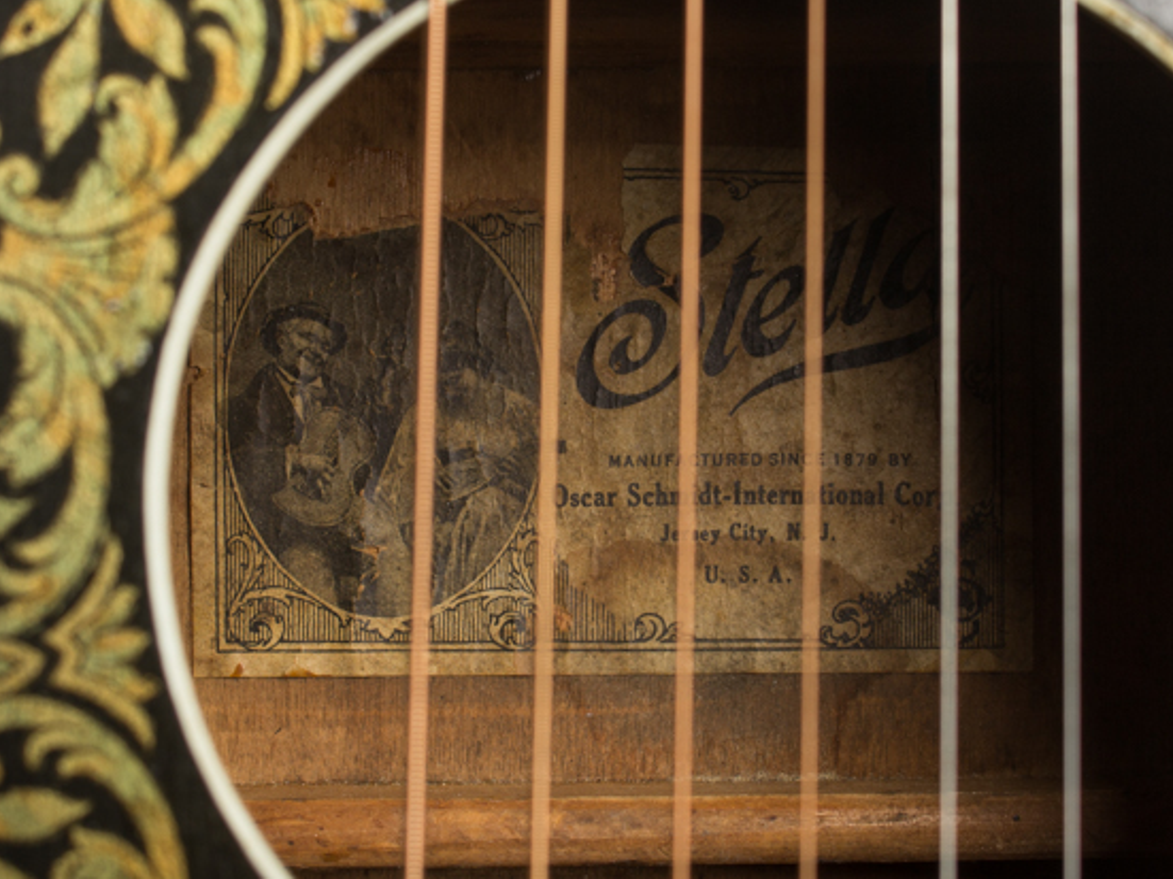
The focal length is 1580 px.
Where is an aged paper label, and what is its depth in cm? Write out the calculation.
Location: (618, 441)
Edge pixels: (190, 460), (1027, 428)
Size in the image = sqrt((1027 - 190)**2 + (460 - 428)**2) = 838 px
Actual size ~ 7.5 cm
Distance from the camera = focal length * actual size / size in the image = 1580 * 7.5 / 838 = 14.1 cm
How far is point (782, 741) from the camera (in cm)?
14.2
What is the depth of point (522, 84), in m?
0.141
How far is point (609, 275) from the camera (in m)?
0.142
